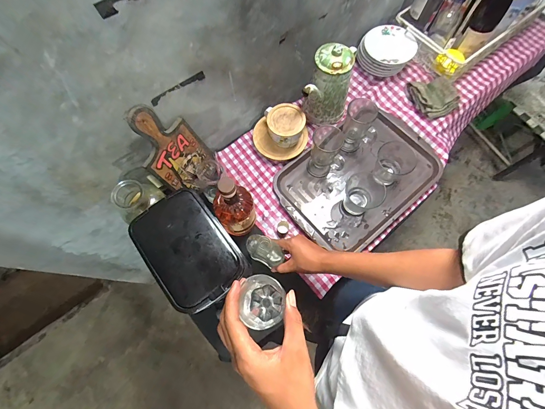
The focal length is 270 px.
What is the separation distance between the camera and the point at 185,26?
47.2cm

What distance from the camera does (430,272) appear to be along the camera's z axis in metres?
0.414

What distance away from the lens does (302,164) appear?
0.786 m

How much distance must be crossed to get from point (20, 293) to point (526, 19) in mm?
2826

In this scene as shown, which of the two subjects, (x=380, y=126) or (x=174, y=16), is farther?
(x=380, y=126)

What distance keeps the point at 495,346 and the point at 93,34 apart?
58.4cm

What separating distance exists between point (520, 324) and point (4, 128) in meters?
0.660

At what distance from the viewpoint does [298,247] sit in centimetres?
57.9

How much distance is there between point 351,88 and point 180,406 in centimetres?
152.3

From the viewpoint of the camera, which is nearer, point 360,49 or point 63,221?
point 63,221

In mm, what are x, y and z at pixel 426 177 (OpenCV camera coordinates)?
(437, -78, 775)

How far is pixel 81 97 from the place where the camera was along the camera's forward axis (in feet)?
1.498

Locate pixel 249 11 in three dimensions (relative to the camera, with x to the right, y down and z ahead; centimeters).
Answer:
(-4.4, -37.6, 53.2)

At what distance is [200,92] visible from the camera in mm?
614

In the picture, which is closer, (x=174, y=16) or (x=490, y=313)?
(x=490, y=313)

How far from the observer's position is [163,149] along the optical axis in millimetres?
607

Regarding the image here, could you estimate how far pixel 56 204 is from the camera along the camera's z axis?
0.605m

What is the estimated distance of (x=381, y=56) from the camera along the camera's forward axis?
2.971 feet

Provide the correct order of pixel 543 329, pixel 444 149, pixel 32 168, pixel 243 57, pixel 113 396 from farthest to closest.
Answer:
1. pixel 113 396
2. pixel 444 149
3. pixel 243 57
4. pixel 32 168
5. pixel 543 329

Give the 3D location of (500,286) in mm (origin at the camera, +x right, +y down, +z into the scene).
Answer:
(189, 67, 225)

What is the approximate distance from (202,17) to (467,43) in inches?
30.09

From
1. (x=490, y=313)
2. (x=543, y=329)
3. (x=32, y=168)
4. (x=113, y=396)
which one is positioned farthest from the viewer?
(x=113, y=396)

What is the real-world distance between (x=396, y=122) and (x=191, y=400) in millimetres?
1461
